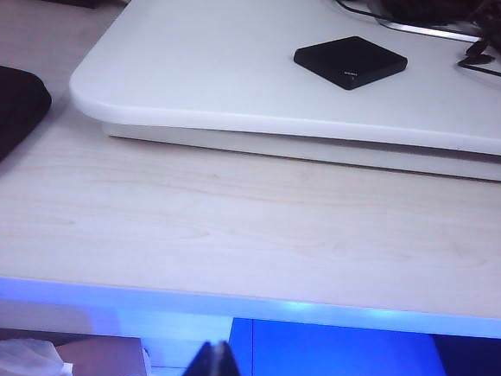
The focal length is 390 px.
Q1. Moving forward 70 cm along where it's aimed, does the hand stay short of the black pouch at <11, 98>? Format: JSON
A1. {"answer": false}

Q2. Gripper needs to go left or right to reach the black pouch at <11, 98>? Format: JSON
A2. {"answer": "left"}

